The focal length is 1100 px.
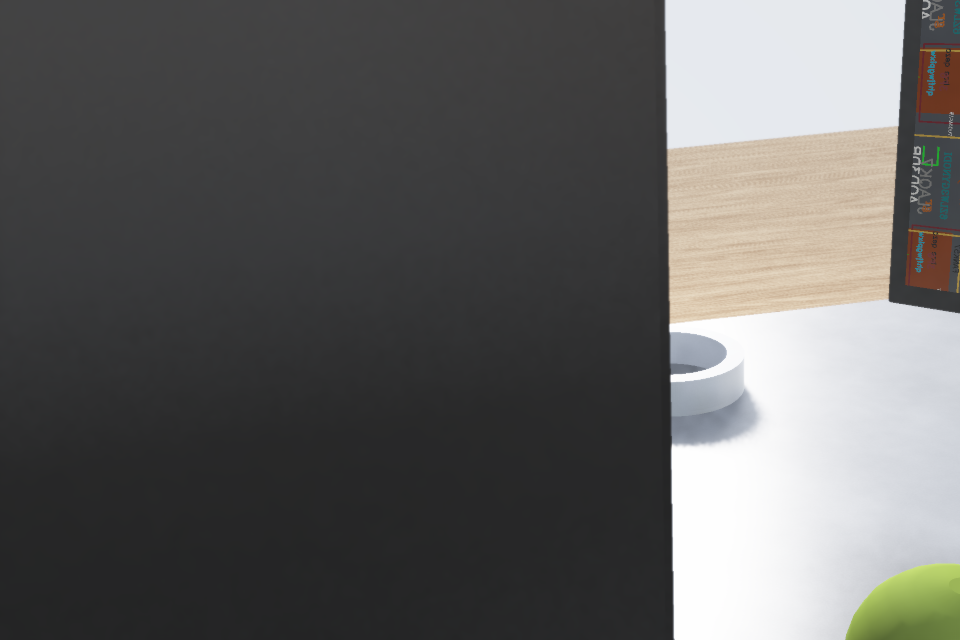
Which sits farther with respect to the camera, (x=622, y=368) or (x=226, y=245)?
(x=622, y=368)

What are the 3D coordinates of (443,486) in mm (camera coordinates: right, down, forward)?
(-8, 36, 240)

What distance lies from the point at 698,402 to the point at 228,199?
0.525m

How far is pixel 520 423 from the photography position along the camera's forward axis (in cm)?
23.8

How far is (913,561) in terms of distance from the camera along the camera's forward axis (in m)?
0.532

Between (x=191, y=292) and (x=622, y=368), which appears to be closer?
(x=191, y=292)

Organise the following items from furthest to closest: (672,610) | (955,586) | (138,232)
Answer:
(955,586) > (672,610) > (138,232)

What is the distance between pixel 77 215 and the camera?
0.686 feet

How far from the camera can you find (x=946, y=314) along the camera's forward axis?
83.0cm

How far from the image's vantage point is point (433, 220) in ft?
0.723

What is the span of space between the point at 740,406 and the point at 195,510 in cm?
52.6

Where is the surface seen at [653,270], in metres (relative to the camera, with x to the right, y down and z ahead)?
(0.036, -0.010, 0.231)

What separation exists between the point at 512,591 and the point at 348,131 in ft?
0.364

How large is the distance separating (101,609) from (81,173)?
0.095 m

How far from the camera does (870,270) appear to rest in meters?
3.416

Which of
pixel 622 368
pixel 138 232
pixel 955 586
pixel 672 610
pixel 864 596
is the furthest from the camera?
pixel 864 596

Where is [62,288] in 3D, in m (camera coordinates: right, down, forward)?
(-0.081, -0.006, 0.213)

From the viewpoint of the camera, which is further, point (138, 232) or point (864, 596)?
point (864, 596)

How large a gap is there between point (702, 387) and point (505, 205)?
1.629ft

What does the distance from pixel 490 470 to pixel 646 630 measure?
59 millimetres

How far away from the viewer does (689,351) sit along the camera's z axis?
30.41 inches

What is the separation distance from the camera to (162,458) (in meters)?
0.228

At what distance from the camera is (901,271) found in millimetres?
608
